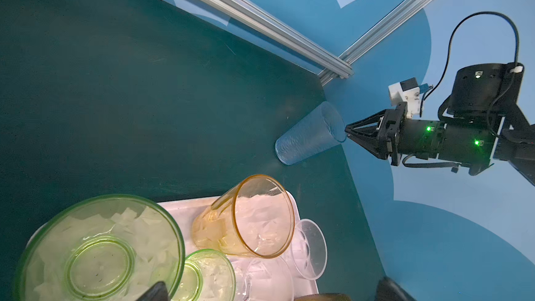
Based on the photo, the length of the pale blue tumbler is estimated at 150 millimeters.
To grasp the pale blue tumbler, the gripper must open about 71 millimeters.
